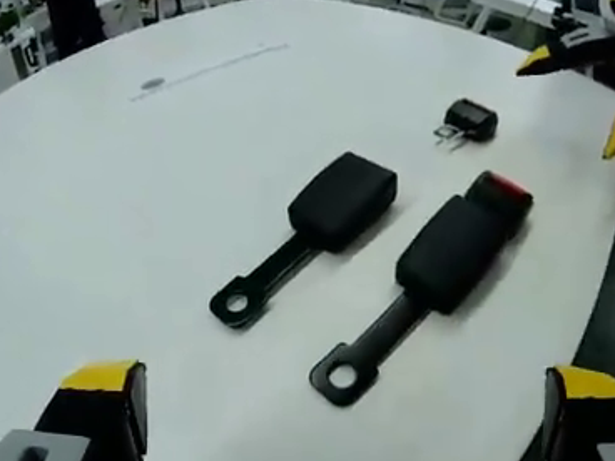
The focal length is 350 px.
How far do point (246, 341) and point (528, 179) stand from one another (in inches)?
10.94

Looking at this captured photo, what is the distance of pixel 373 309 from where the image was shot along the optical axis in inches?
8.20

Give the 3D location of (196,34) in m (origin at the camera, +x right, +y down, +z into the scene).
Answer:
(-0.229, -0.379, 0.600)

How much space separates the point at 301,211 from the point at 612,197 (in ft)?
1.02

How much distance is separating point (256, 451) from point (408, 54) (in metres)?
0.55

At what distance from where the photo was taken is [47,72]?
1.825ft

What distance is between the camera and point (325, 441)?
0.16 m

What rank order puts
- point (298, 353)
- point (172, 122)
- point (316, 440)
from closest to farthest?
1. point (316, 440)
2. point (298, 353)
3. point (172, 122)

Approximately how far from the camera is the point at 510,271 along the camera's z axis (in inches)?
8.60

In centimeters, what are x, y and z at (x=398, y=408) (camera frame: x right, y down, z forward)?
(4.5, 9.5, 16.7)

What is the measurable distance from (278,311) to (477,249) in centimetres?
12.7

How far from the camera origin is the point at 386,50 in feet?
1.65

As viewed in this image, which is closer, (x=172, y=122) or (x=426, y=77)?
(x=172, y=122)

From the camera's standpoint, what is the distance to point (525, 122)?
353 millimetres

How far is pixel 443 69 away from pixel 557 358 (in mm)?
430

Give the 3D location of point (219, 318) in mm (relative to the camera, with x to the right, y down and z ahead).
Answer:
(-53, 53, 203)

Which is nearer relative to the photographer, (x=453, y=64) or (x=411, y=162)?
(x=411, y=162)

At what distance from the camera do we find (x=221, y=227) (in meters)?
0.26

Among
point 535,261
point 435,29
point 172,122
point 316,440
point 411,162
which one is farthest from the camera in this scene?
point 435,29

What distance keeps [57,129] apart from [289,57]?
0.35m

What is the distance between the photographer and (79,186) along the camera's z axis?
296 millimetres

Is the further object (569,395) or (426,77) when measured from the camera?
(426,77)

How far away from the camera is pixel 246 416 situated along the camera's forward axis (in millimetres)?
168
